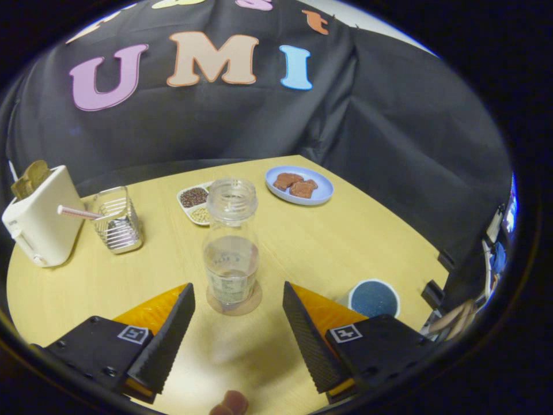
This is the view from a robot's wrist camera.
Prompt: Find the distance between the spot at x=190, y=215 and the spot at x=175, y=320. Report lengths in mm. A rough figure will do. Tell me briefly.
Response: Roughly 288 millimeters.

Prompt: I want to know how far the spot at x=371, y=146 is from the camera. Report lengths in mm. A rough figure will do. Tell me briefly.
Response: That's 950 millimeters.

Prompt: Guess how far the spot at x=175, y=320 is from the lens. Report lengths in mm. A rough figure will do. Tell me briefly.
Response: Depth: 79 millimeters.

